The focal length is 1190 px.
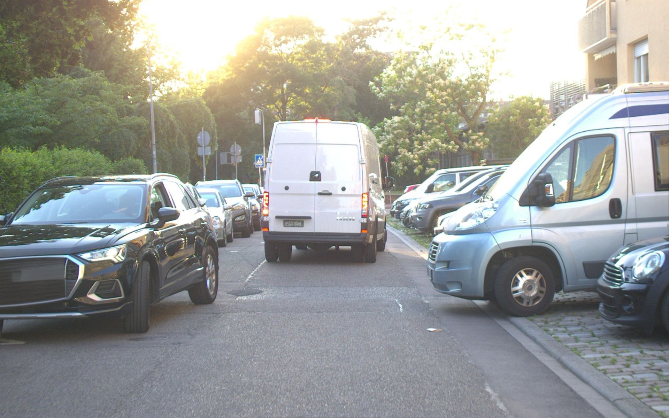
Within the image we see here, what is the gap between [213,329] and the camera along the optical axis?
11851mm

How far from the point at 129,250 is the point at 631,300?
15.3 feet

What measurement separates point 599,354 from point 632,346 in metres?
0.43

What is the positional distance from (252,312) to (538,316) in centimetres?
315

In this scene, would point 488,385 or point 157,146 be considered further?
point 157,146

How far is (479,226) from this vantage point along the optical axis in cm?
1315

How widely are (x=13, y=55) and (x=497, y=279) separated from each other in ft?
52.1

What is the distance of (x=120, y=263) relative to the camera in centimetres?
1117

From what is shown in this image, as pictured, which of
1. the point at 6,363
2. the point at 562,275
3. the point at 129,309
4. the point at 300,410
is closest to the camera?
the point at 300,410

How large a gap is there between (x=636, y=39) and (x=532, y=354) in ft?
88.7

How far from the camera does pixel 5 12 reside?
859 inches

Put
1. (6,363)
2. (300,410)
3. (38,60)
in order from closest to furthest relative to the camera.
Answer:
(300,410) → (6,363) → (38,60)

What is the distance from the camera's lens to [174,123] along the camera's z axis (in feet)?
182

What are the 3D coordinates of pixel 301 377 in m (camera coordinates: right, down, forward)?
(-0.23, 1.28, 8.86)

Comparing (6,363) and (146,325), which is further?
(146,325)

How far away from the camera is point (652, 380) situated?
8.76m

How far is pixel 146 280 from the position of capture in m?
11.5

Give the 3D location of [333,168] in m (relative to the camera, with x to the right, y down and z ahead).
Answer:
(0.03, -0.63, 21.04)

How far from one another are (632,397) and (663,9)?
2633 centimetres

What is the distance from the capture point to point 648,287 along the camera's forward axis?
34.5 feet

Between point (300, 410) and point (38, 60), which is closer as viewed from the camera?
point (300, 410)

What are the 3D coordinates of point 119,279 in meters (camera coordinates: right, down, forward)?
(-2.00, 0.70, 11.22)

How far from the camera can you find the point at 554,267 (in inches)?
512
